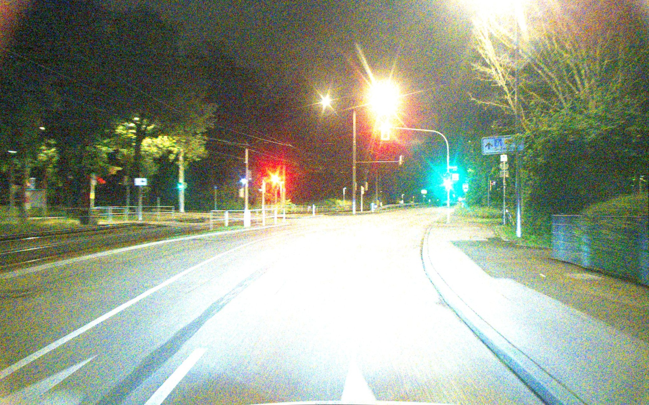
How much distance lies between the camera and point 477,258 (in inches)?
532

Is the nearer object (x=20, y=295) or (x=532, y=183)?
(x=20, y=295)

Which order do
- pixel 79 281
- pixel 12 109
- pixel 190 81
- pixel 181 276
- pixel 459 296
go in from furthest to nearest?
pixel 190 81 > pixel 12 109 > pixel 181 276 > pixel 79 281 > pixel 459 296

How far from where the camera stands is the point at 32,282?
1001cm

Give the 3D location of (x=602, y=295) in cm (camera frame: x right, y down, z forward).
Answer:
(405, 136, 809)

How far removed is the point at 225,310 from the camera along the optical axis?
758cm

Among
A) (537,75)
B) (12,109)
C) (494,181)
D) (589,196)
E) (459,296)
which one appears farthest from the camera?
(494,181)

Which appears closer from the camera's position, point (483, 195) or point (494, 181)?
point (494, 181)

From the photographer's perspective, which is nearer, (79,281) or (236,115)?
(79,281)

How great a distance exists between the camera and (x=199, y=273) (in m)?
11.2

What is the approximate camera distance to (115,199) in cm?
7280

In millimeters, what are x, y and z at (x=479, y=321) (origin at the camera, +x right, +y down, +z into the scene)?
(1837, 1436, 6689)

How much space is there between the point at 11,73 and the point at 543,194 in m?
21.8

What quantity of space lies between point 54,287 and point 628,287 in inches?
381

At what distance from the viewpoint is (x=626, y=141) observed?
17543 millimetres

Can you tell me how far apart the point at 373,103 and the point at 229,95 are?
21.3 metres

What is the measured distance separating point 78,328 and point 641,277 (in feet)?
28.9

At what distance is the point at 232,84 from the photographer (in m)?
70.3

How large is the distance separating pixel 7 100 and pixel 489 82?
2492 cm

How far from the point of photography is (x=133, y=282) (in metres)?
10.00

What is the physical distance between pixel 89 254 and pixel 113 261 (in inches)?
114

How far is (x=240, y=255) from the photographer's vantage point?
48.6 ft

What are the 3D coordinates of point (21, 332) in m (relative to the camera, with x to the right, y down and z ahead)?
(-3.53, 1.46, 6.25)
